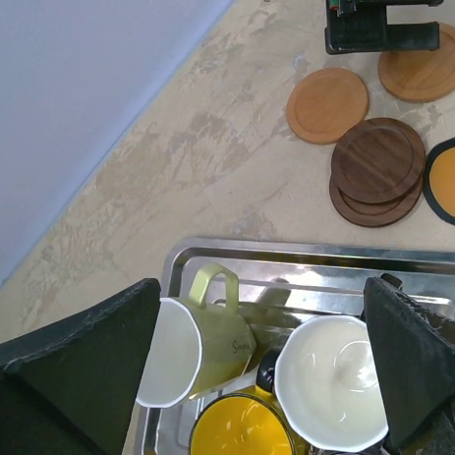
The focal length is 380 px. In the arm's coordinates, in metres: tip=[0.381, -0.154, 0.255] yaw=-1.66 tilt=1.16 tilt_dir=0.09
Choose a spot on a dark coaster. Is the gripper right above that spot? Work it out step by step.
Dark coaster: at (378, 157)
Where the gripper would land: (364, 316)
Offset right in the image ≈ 0.027 m
Offset up in the image ≈ 0.149 m
Image right, in the arm's axes = (cos(yaw), sin(yaw)) = (cos(-1.66), sin(-1.66)) = (-0.089, -0.996)
Image up, in the arm's axes = (-sin(yaw), cos(yaw)) = (0.996, -0.089)
Move = offset right × image right + offset up × image up = 0.027 × (-0.089, -0.996) + 0.149 × (0.996, -0.089) = (0.146, -0.040) m
Target = tip + move = (0.381, -0.154) + (0.146, -0.040) = (0.527, -0.194) m
Distance to move = √(0.146² + (-0.040)²) = 0.151 m
Lined up (within 0.02 m)? 0.151 ≥ 0.02, so no
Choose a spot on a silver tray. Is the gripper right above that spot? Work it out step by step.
Silver tray: at (293, 283)
Where the gripper would land: (364, 316)
Offset right in the image ≈ -0.069 m
Offset up in the image ≈ 0.035 m
Image right, in the arm's axes = (cos(yaw), sin(yaw)) = (cos(-1.66), sin(-1.66)) = (-0.089, -0.996)
Image up, in the arm's axes = (-sin(yaw), cos(yaw)) = (0.996, -0.089)
Move = offset right × image right + offset up × image up = -0.069 × (-0.089, -0.996) + 0.035 × (0.996, -0.089) = (0.041, 0.066) m
Target = tip + move = (0.381, -0.154) + (0.041, 0.066) = (0.422, -0.088) m
Distance to move = √(0.041² + 0.066²) = 0.078 m
Lined up (within 0.02 m)? 0.078 ≥ 0.02, so no
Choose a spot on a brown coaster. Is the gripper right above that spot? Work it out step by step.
Brown coaster: at (416, 76)
Where the gripper would land: (364, 316)
Offset right in the image ≈ 0.070 m
Offset up in the image ≈ 0.237 m
Image right, in the arm's axes = (cos(yaw), sin(yaw)) = (cos(-1.66), sin(-1.66)) = (-0.089, -0.996)
Image up, in the arm's axes = (-sin(yaw), cos(yaw)) = (0.996, -0.089)
Move = offset right × image right + offset up × image up = 0.070 × (-0.089, -0.996) + 0.237 × (0.996, -0.089) = (0.230, -0.091) m
Target = tip + move = (0.381, -0.154) + (0.230, -0.091) = (0.611, -0.245) m
Distance to move = √(0.230² + (-0.091)²) = 0.247 m
Lined up (within 0.02 m)? 0.247 ≥ 0.02, so no
